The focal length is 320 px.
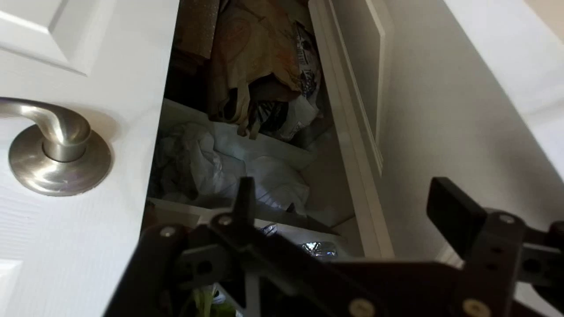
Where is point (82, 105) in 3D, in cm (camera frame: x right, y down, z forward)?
(-18.1, -4.8, 29.1)

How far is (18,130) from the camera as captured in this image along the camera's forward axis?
24.6cm

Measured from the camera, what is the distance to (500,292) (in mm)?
74

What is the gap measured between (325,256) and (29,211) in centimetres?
77.0

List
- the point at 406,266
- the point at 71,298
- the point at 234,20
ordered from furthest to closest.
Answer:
1. the point at 234,20
2. the point at 71,298
3. the point at 406,266

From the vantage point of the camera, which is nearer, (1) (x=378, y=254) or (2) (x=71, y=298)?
(2) (x=71, y=298)

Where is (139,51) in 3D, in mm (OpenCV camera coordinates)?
(-163, -122, 367)

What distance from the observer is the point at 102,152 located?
0.900 feet

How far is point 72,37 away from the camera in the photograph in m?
0.321

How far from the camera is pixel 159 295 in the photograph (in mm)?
81

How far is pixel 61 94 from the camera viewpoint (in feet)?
0.933

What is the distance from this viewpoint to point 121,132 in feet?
0.987

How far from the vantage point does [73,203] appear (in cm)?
24.9

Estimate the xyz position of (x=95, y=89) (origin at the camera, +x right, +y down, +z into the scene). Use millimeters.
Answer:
(-179, -66, 307)

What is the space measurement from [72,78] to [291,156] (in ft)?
2.759

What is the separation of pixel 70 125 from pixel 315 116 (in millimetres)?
857

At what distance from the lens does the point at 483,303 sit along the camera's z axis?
0.071 m

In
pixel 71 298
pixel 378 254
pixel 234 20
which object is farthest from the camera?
pixel 234 20

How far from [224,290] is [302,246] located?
785mm

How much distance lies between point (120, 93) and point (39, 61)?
68 millimetres

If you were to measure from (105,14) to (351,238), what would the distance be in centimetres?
76.1

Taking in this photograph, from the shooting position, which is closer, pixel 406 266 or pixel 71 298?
pixel 406 266

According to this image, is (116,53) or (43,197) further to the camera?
(116,53)
